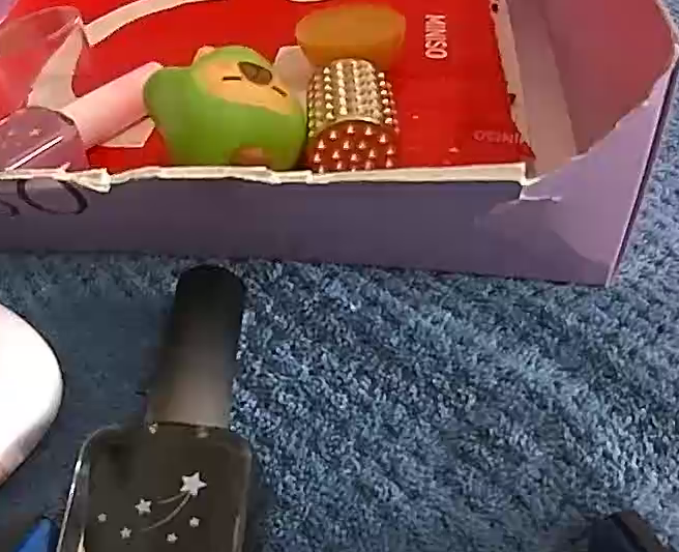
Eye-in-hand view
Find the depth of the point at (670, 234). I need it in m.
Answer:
0.163 metres
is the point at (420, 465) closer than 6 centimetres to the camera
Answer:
no
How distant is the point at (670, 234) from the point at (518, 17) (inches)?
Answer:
5.0 inches
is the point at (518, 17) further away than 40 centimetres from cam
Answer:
no
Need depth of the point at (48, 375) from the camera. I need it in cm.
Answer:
12.8 centimetres
